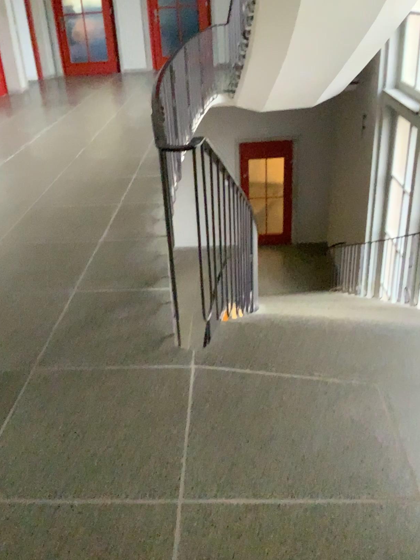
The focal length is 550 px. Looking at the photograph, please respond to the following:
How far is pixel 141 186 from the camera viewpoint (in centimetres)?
447

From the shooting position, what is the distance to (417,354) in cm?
237

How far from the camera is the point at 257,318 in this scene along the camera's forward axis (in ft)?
9.16

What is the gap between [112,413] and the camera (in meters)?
2.09

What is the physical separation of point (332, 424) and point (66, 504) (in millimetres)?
939

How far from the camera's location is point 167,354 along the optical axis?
7.94 ft

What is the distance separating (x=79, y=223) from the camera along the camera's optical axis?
152 inches

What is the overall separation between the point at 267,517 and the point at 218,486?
186 millimetres

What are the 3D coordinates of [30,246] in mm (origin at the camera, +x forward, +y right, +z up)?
(3546, -1170, 220)

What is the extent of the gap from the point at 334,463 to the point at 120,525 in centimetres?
71

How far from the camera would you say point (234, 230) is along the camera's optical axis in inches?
125

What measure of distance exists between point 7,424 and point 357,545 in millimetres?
1285

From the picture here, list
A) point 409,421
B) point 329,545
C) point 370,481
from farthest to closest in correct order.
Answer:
point 409,421 → point 370,481 → point 329,545

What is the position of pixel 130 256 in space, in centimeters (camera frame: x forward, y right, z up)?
(333, -48, 14)

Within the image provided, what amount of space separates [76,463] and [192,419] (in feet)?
1.44

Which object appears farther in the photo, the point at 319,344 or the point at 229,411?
the point at 319,344

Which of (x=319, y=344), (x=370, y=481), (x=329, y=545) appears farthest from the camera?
(x=319, y=344)

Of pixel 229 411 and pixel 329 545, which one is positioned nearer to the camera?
pixel 329 545

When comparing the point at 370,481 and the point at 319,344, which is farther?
the point at 319,344

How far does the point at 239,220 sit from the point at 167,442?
5.22ft

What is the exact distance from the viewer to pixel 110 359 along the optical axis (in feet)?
7.87

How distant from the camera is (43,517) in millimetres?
1696

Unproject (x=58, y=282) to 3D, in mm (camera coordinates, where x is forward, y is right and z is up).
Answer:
(3078, -851, -13)
